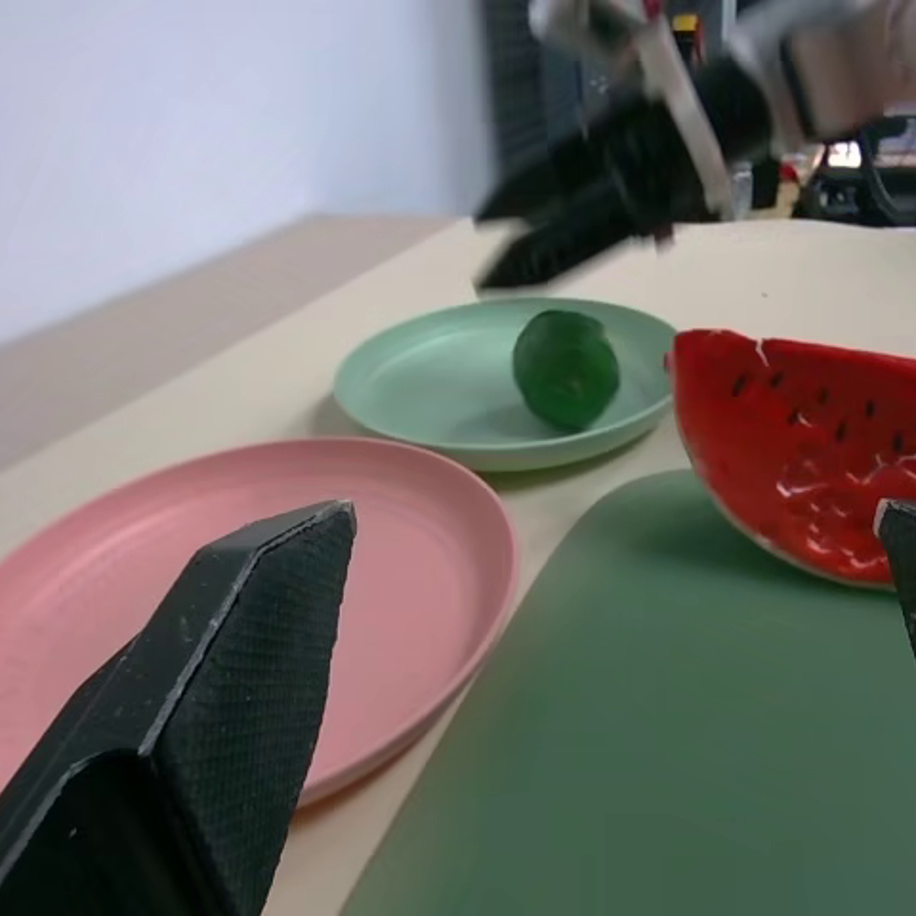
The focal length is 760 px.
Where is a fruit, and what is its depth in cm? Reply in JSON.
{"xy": [567, 371], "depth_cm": 36.9}
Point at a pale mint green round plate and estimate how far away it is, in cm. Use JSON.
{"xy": [426, 382], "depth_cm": 43.8}
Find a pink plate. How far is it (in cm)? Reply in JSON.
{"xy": [48, 615], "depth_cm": 27.6}
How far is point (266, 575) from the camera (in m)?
0.075
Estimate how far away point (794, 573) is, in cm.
27.9
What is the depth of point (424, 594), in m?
0.280
